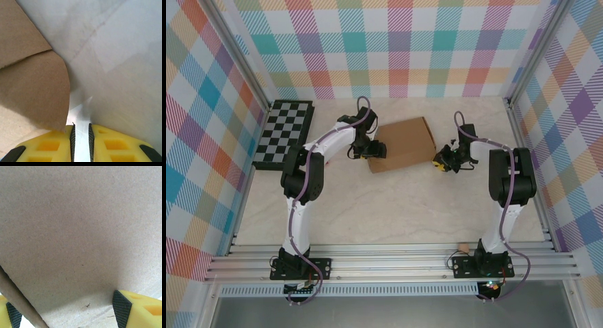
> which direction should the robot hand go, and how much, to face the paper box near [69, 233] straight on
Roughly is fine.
right 0 millimeters, up 50 millimeters
